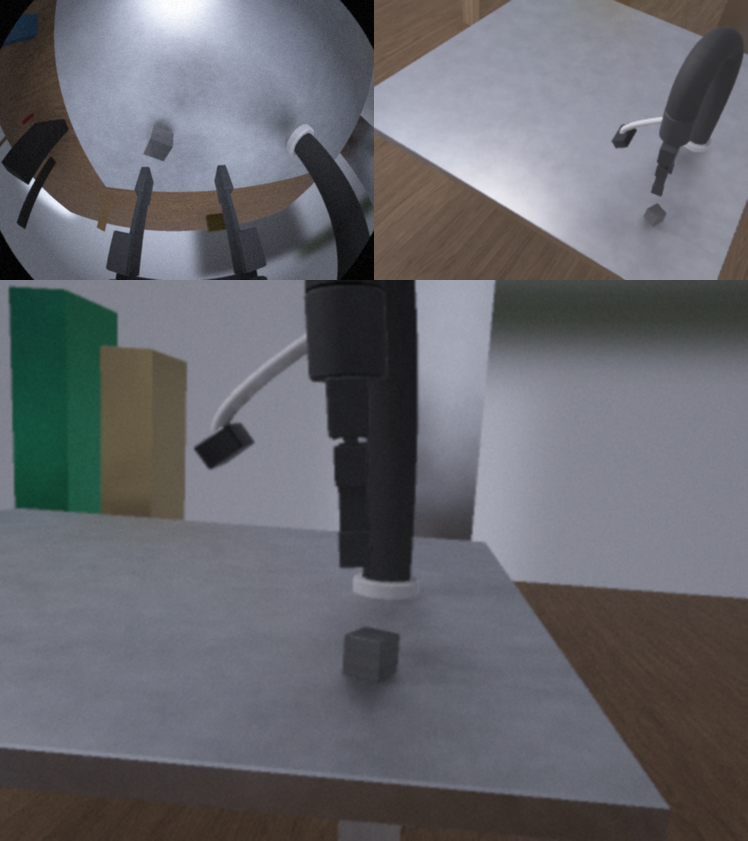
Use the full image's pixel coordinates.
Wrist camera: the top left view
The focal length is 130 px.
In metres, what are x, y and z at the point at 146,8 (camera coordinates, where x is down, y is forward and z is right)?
(-0.162, 0.094, -0.050)

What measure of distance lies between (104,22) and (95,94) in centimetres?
11.2

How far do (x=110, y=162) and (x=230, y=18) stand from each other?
34.3 centimetres

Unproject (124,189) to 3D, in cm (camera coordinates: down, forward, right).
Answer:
(76.3, 171.3, -95.1)

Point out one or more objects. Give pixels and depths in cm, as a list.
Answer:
- cube (159, 143): 18.2 cm

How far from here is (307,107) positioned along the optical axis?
0.626 feet

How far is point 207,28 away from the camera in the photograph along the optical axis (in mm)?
117

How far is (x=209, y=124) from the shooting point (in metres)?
0.209

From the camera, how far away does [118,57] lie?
0.131m

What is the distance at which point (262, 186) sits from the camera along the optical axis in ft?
6.389

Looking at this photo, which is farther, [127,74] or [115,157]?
[115,157]

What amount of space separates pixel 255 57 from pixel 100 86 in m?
0.232

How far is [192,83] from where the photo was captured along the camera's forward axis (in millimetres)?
165

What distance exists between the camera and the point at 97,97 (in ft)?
0.531

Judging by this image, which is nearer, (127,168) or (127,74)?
(127,74)

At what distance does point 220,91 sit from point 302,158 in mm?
242

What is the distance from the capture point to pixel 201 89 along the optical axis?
0.171 metres
